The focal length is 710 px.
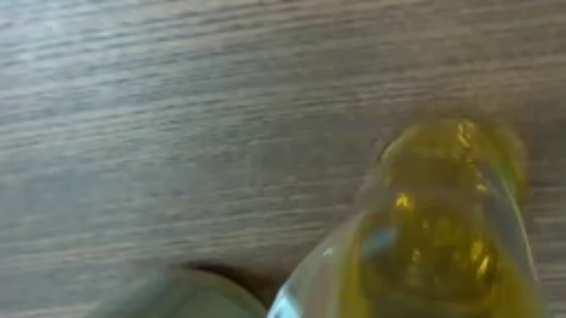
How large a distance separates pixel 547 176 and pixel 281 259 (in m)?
0.088

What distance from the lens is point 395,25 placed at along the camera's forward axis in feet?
0.686

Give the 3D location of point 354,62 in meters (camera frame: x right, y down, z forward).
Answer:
(0.022, -0.029, 0.214)

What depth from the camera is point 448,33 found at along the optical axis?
205mm

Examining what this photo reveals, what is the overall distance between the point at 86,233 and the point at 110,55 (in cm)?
6.0

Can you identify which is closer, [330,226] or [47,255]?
[330,226]

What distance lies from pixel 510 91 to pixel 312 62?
0.060 m

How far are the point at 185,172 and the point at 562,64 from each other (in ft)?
0.399

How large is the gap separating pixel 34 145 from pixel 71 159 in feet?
0.044

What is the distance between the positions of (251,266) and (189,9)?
0.083m

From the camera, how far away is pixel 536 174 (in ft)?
0.673

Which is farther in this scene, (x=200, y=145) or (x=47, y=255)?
(x=47, y=255)

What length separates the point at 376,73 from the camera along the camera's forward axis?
0.699ft

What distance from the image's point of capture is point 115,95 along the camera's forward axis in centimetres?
23.7

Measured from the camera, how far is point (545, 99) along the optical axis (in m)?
0.201

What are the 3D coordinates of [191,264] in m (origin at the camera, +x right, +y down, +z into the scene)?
(-0.029, 0.035, 0.242)

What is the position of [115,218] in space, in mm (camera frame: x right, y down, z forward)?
(-54, 20, 246)

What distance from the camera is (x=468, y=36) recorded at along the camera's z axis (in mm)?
204

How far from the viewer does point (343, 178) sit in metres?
0.222

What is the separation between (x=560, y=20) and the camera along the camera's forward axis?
0.642 ft
